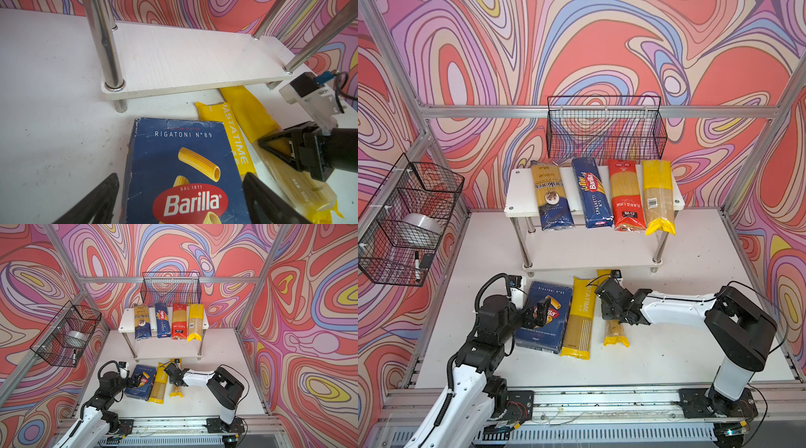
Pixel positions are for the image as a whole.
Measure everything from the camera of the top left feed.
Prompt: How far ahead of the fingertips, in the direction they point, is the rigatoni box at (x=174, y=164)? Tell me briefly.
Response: It's 5.1 cm.

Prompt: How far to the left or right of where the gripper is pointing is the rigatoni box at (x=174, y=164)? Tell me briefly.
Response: I'd say 0.6 cm left.

